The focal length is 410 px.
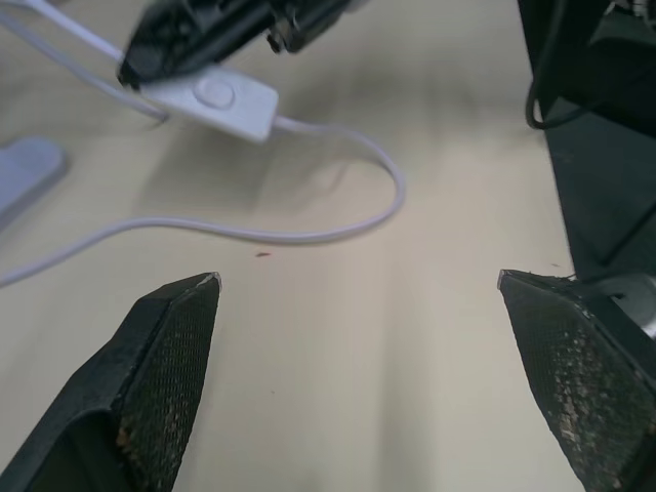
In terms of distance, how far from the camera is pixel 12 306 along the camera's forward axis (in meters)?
0.186

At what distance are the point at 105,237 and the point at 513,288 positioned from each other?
0.202 metres

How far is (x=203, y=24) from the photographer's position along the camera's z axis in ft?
0.509

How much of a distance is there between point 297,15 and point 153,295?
0.457ft

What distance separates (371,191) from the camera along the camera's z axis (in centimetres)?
24.6

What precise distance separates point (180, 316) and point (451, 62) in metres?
0.355

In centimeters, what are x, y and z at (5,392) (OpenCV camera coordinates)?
(-13.1, 5.9, 16.2)

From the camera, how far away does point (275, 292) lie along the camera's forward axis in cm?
19.8

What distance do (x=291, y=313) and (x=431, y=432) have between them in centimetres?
7.8

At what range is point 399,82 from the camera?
0.327 meters

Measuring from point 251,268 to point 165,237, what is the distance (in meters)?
0.051

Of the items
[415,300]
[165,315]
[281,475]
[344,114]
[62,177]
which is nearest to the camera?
[165,315]

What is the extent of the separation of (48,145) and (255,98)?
143 millimetres

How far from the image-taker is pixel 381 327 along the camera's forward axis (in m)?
0.188

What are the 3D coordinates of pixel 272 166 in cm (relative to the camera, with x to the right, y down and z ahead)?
(-3.5, -5.1, 25.6)

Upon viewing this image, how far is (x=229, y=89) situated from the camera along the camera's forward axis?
0.565 ft

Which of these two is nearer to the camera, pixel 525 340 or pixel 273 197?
pixel 525 340

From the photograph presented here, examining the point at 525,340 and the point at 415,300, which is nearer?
the point at 525,340

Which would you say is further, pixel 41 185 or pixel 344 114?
pixel 344 114

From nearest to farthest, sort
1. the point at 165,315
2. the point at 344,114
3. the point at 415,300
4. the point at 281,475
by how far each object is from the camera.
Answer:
the point at 165,315 < the point at 281,475 < the point at 415,300 < the point at 344,114

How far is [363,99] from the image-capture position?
0.308 metres

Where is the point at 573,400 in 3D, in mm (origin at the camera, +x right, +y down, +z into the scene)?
(45, 28, 73)

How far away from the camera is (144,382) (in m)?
0.063
